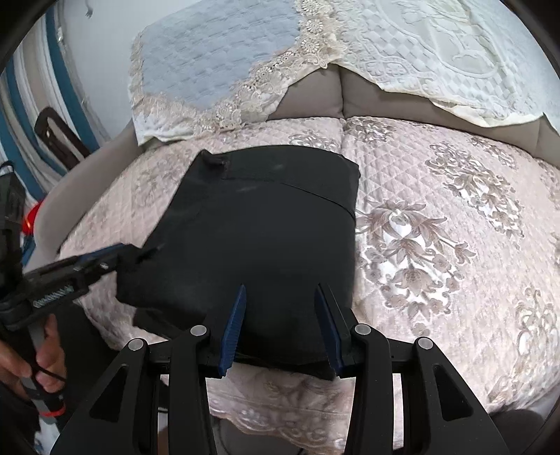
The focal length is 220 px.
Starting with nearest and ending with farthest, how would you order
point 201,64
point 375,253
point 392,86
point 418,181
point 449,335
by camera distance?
point 449,335 < point 375,253 < point 418,181 < point 392,86 < point 201,64

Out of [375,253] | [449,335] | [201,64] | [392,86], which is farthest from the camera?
[201,64]

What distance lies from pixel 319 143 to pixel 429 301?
0.351m

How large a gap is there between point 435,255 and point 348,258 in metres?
0.107

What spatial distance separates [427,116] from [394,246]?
0.423 m

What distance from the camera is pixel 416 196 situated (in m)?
0.245

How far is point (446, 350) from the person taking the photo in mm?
120

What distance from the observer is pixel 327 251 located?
0.539ft

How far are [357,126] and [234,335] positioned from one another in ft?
1.633

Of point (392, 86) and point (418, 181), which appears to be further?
point (392, 86)

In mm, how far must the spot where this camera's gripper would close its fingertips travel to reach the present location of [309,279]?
28

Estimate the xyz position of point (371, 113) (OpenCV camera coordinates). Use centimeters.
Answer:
(24.1, -31.5, 45.3)

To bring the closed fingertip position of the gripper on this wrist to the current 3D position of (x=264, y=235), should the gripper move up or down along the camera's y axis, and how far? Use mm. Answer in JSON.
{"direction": "up", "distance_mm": 37}

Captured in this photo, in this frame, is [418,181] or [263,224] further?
[418,181]

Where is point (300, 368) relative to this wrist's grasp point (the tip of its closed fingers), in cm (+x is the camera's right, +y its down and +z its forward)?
(1.6, 6.4, 0.9)

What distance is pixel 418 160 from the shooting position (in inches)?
11.64

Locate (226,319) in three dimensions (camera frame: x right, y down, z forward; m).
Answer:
(-0.022, 0.036, 0.085)

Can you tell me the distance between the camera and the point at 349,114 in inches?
19.64

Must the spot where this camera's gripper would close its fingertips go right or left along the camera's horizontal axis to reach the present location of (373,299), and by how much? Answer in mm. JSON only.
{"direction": "right", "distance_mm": 86}

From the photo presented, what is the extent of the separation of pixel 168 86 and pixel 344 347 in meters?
0.763

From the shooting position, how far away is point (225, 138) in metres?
0.503

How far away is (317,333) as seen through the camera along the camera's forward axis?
0.399 feet

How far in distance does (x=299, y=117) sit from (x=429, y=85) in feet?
1.175

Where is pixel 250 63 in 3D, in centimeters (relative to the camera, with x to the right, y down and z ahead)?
(-7.0, -43.6, 41.3)

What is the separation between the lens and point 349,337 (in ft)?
0.239

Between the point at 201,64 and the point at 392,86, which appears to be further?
the point at 201,64

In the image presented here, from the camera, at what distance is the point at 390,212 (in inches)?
9.51
